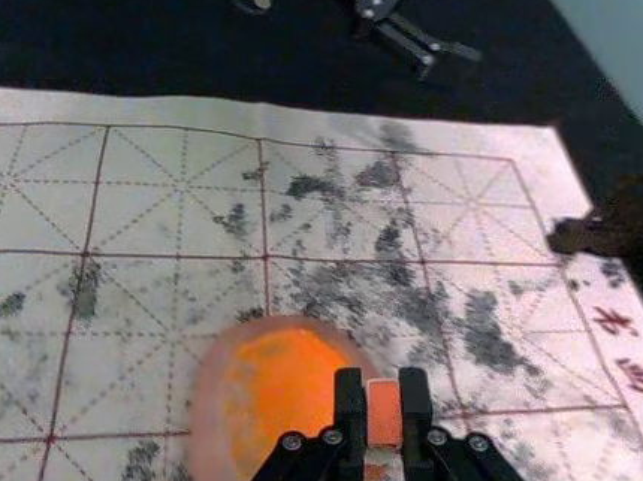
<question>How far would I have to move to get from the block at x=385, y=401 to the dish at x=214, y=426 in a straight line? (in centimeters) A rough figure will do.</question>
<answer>That's roughly 14 cm.</answer>
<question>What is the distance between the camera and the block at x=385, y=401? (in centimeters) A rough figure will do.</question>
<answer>The camera is 16 cm from the block at x=385, y=401.</answer>
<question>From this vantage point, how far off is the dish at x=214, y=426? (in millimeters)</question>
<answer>About 273 mm from the camera.</answer>
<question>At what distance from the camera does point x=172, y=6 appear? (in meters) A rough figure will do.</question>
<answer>It's roughly 0.49 m from the lens.</answer>
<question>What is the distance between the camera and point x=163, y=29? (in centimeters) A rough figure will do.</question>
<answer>46 cm from the camera.</answer>
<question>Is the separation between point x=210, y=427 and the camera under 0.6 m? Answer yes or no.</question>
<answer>yes</answer>
